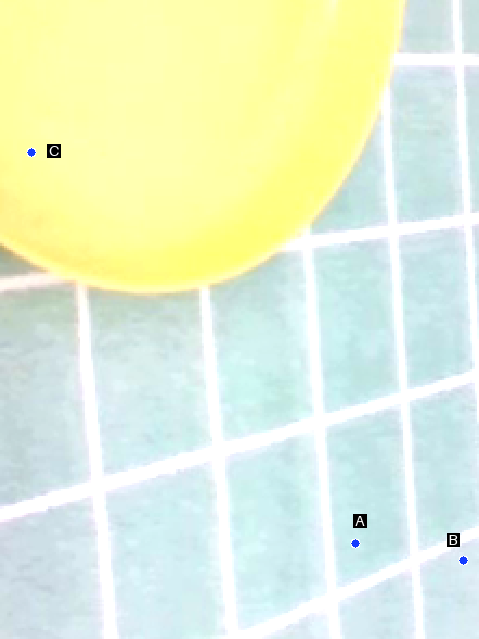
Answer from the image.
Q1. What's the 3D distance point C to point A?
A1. Around 0.138 meters.

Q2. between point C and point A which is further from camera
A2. Point A.

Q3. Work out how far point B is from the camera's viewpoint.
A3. Around 0.396 meters.

